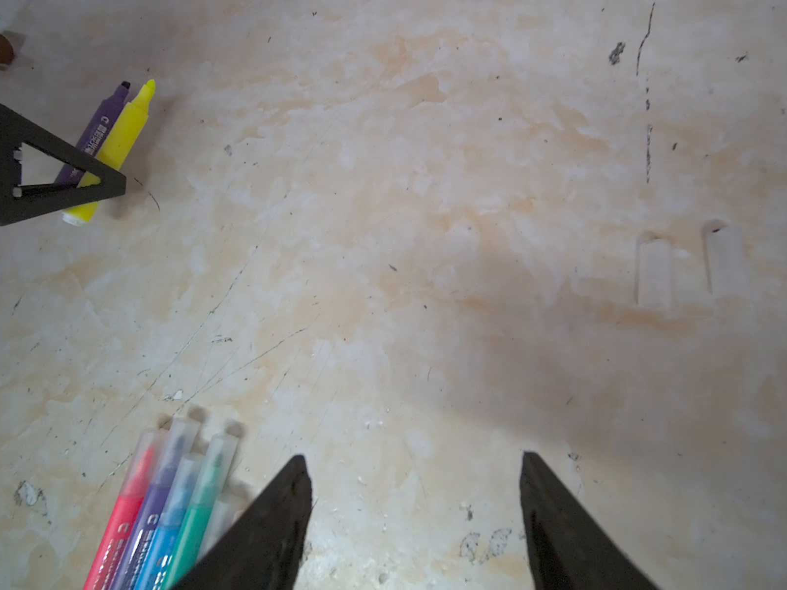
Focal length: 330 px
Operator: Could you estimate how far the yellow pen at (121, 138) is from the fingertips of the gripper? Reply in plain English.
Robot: Looks like 33.9 cm.
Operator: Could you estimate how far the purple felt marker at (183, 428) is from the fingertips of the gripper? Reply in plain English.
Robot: Looks like 19.5 cm.
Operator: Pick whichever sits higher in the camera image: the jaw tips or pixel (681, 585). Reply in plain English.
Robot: The jaw tips are higher in the camera image.
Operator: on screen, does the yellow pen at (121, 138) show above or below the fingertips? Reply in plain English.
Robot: The yellow pen at (121, 138) appears above the fingertips in the image.
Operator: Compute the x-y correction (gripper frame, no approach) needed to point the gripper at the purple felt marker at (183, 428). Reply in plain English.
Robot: The gripper should go 15.1 cm to the left and 8.3 cm down.
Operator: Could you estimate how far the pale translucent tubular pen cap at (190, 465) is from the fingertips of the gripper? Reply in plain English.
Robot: Looks like 18.7 cm.
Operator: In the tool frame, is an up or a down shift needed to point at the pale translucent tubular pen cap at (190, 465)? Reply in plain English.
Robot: Move down.
